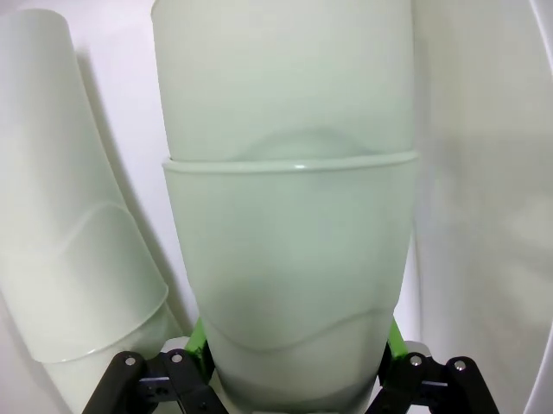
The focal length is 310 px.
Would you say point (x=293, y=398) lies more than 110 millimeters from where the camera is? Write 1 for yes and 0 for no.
0
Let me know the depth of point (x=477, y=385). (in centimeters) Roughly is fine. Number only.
7
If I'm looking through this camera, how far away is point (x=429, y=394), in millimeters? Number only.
82
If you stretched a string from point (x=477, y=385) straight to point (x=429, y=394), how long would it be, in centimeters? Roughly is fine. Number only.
2
